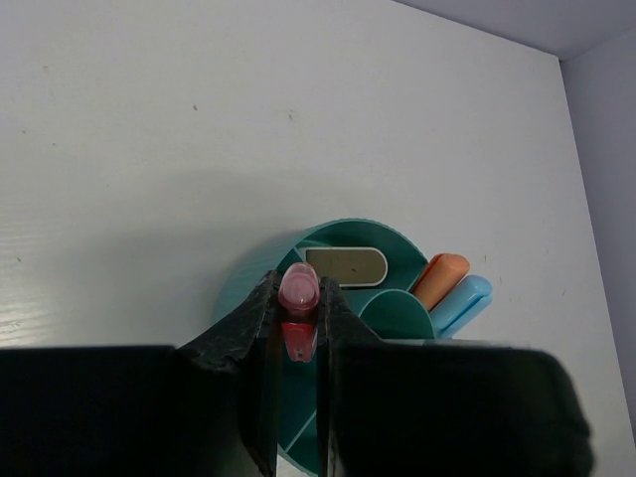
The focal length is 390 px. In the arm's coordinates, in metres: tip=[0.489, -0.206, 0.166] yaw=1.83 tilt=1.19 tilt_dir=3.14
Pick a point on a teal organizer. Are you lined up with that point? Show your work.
Teal organizer: at (381, 302)
Spot straight below the gripper: (193, 305)
Gap right in the image ≈ 0.076 m
Gap up in the image ≈ -0.001 m
Image right, in the arm's axes = (cos(yaw), sin(yaw)) = (cos(1.83), sin(1.83)) = (-0.256, 0.967)
Image up, in the arm's axes = (-sin(yaw), cos(yaw)) = (-0.967, -0.256)
Move = gap right × image right + gap up × image up = 0.076 × (-0.256, 0.967) + (-0.001) × (-0.967, -0.256) = (-0.018, 0.074) m
Target = tip + move = (0.489, -0.206) + (-0.018, 0.074) = (0.471, -0.132) m
Length of the move = √((-0.018)² + 0.074²) = 0.076 m
Lined up (within 0.02 m)? 0.076 ≥ 0.02, so no
